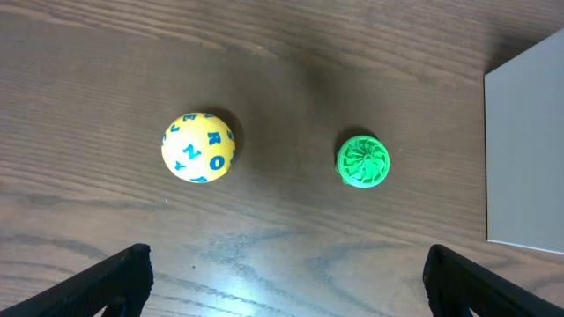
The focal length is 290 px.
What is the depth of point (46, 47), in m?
0.315
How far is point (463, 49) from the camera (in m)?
0.331
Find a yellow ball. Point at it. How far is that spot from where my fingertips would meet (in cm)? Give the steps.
Where the fingertips would meet: at (280, 260), depth ≈ 9.5 cm
Yellow ball: at (198, 140), depth ≈ 24.1 cm
Forward = object depth - fingertip depth = 24.1 - 9.5 = 14.6 cm
Right of the fingertips ≈ -7.1 cm
Down from the fingertips ≈ -4.9 cm
Total distance = √(forward² + right² + down²) = √(14.6² + (-7.1)² + (-4.9)²) = 17.0 cm
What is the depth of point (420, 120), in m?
0.317
